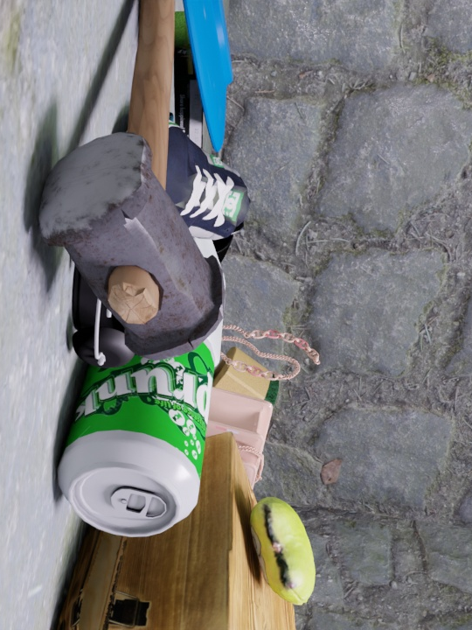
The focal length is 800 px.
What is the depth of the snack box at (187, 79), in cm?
77.8
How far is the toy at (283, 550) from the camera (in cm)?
69.7
